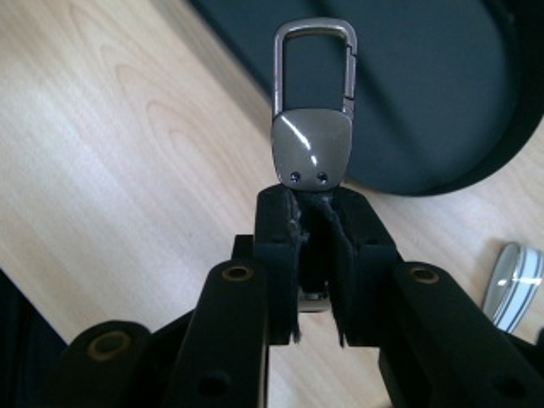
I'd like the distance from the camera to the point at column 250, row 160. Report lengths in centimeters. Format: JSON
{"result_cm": 22.9}

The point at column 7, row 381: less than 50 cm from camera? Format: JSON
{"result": true}

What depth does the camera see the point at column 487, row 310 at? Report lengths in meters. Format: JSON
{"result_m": 0.229}

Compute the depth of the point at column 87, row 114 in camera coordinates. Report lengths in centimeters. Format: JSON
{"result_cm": 22.8}

